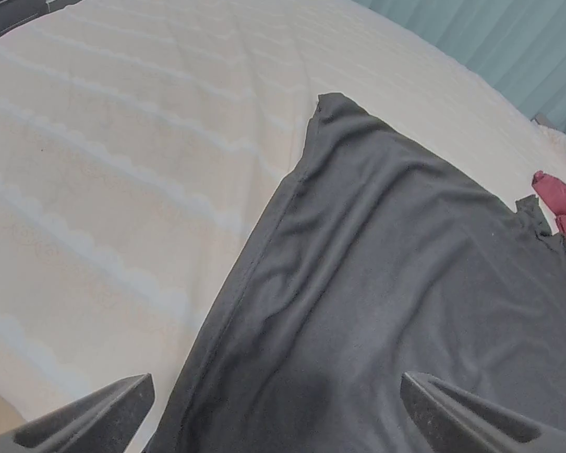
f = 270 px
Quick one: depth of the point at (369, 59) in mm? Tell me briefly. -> The point at (369, 59) sits about 520 mm away.
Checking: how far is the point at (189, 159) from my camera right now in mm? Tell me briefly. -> The point at (189, 159) sits about 229 mm away.
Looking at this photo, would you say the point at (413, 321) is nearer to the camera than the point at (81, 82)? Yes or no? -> Yes.
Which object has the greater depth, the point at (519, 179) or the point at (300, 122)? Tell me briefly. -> The point at (519, 179) is the more distant one.
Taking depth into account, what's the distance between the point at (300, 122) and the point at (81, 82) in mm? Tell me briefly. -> Looks like 260 mm.
